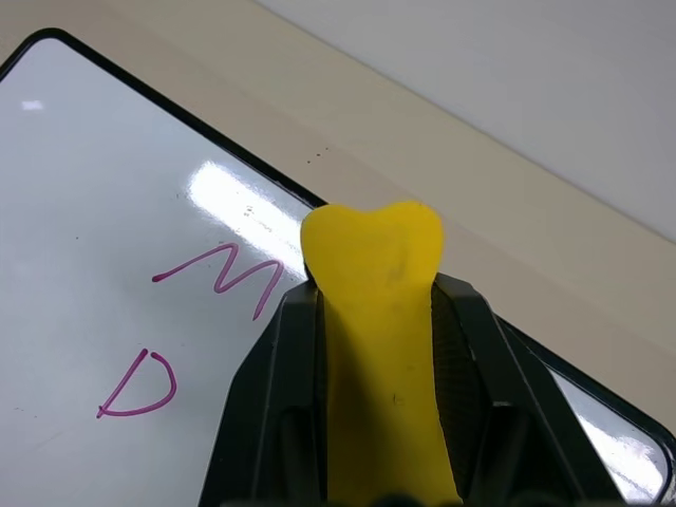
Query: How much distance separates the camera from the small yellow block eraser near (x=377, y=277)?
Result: 0.090 m.
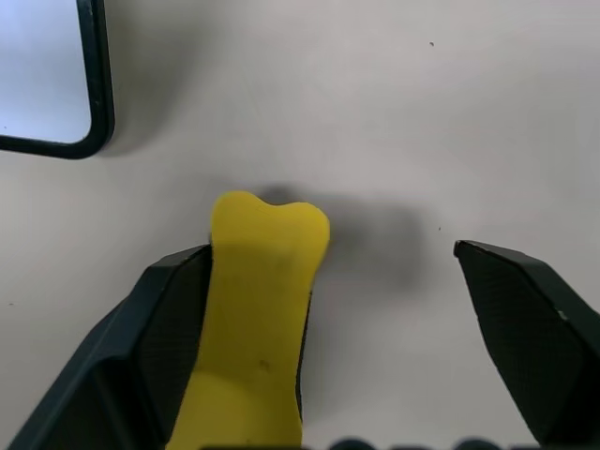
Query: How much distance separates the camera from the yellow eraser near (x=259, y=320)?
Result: 0.094 m.
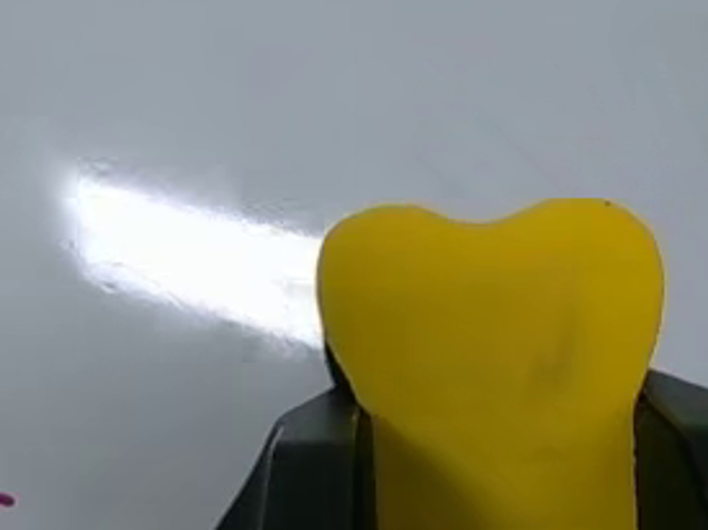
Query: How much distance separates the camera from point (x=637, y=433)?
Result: 0.092 m.
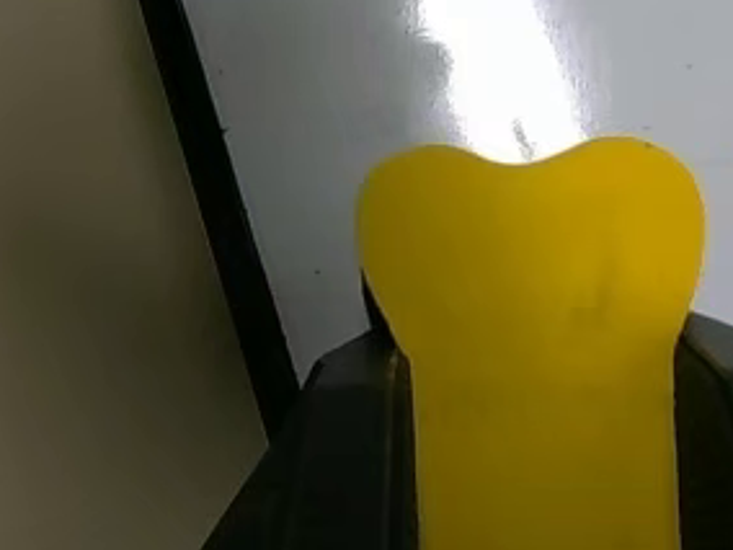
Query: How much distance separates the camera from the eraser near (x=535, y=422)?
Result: 0.085 m.
